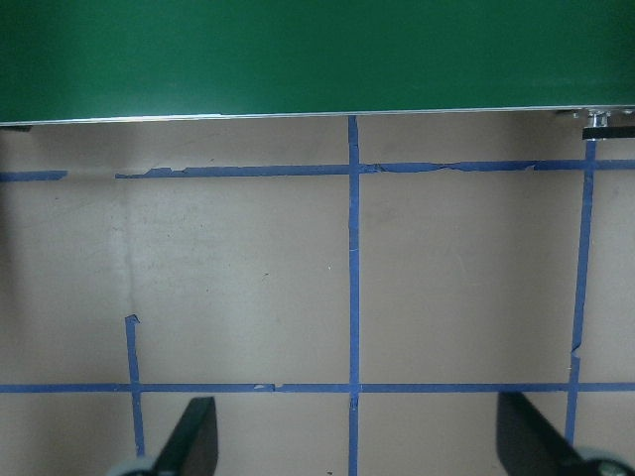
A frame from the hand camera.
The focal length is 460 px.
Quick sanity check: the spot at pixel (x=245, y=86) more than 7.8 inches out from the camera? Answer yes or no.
Yes
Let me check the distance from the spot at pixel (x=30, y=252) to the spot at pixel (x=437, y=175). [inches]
Approx. 18 inches
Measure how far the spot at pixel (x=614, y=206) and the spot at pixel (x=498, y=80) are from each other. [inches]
Approx. 8 inches
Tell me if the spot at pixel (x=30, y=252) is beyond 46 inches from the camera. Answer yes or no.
No
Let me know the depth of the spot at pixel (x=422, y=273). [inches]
Approx. 19 inches
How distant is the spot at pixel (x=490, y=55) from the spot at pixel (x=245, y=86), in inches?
Approx. 8 inches
